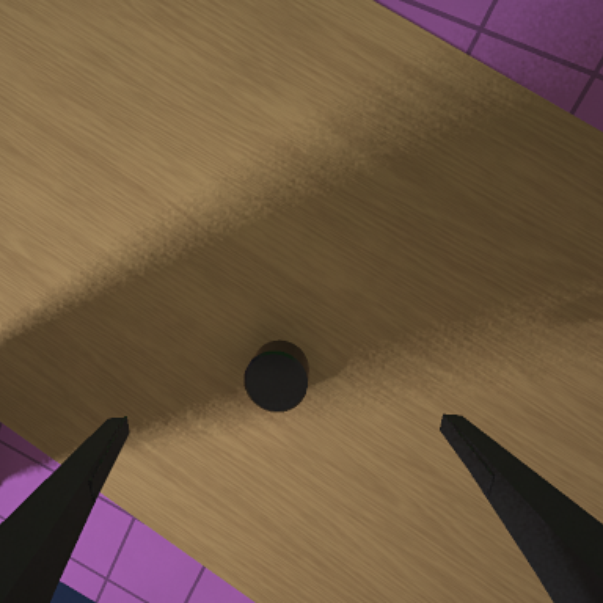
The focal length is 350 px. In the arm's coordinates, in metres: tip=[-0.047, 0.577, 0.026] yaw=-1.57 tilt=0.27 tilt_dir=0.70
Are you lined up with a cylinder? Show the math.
Cylinder: pixel (277, 376)
Where the gripper would land: (295, 376)
Offset right in the image: about -0.009 m
Offset up in the image: about 0.000 m
Image right, in the arm's axes = (cos(yaw), sin(yaw)) = (cos(-1.57), sin(-1.57)) = (0.001, -1.000)
Image up, in the arm's axes = (-sin(yaw), cos(yaw)) = (1.000, 0.001)
Move = offset right * image right + offset up * image up = -0.009 * (0.001, -1.000) + 0.000 * (1.000, 0.001) = (0.000, 0.009) m
Goal = tip + move = (-0.047, 0.577) + (0.000, 0.009) = (-0.047, 0.586) m
Distance to move = sqrt(0.000^2 + 0.009^2) = 0.009 m
Lined up (within 0.02 m)? 0.009 < 0.02, so yes
